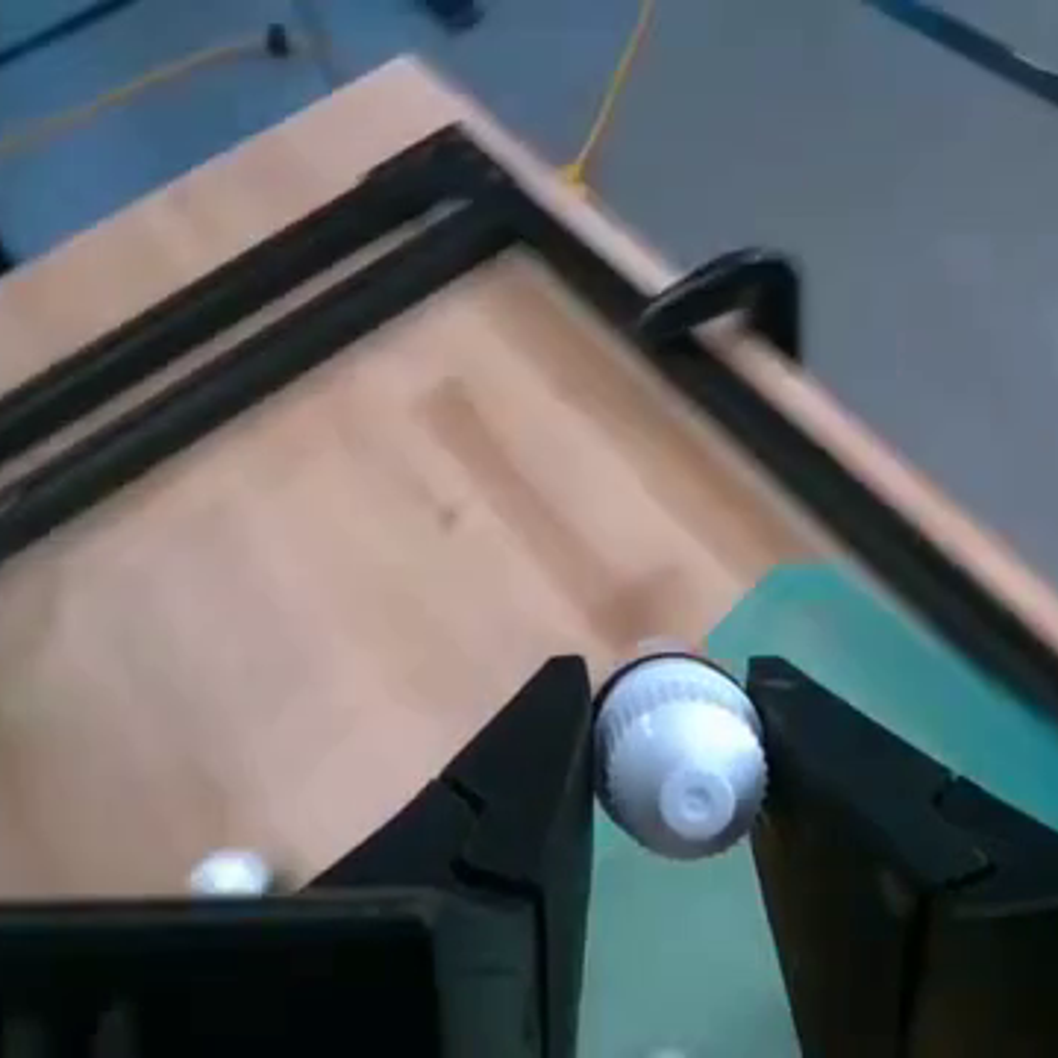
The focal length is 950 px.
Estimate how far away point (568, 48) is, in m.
1.915
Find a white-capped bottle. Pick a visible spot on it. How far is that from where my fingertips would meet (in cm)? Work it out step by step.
Where the fingertips would meet: pixel (669, 694), depth ~ 10.9 cm
White-capped bottle: pixel (677, 747), depth ~ 8.7 cm
Ahead = object depth - fingertip depth = 8.7 - 10.9 = -2.2 cm
Right of the fingertips ~ -0.1 cm
Down from the fingertips ~ 0.1 cm
Straight-line distance = sqrt(ahead**2 + right**2 + down**2) = sqrt((-2.2)**2 + (-0.1)**2 + 0.1**2) = 2.2 cm
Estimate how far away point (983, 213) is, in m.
1.525
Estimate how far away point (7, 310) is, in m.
0.505
